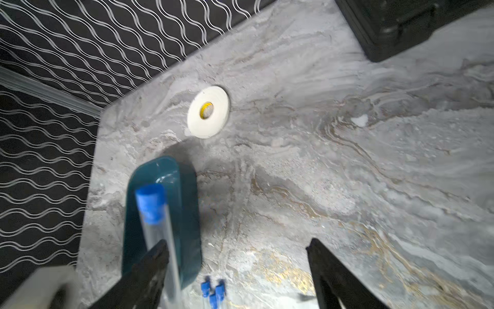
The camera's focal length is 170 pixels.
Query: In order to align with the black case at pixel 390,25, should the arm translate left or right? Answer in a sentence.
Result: The black case at pixel 390,25 lies to the gripper's right.
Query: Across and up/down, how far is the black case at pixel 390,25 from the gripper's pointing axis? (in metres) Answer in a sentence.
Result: Aligning the claw with the black case at pixel 390,25 in the gripper frame takes 0.188 m right and 0.123 m up.
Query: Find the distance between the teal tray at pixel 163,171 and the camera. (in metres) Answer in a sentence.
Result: From the look of it, the teal tray at pixel 163,171 is 0.418 m from the camera.
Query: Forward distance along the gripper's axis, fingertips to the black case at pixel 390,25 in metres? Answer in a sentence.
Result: Measured along the approach axis, the fingertips are short of the black case at pixel 390,25 by 0.199 m.
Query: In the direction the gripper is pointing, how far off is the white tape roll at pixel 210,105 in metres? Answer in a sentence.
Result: Projected onto the approach axis, the distance from the fingertips to the white tape roll at pixel 210,105 comes to 0.358 m.
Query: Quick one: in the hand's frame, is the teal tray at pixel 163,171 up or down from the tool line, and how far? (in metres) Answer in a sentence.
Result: The TCP, moving up or down in gripper coordinates to center on the teal tray at pixel 163,171, needs to go 0.138 m down.
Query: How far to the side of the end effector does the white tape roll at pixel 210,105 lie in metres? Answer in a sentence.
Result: The side offset from the fingertips to the white tape roll at pixel 210,105 works out to 0.075 m left.
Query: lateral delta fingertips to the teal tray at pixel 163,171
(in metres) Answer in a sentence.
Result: To be in line with the teal tray at pixel 163,171, the fingertips should slide 0.186 m left.
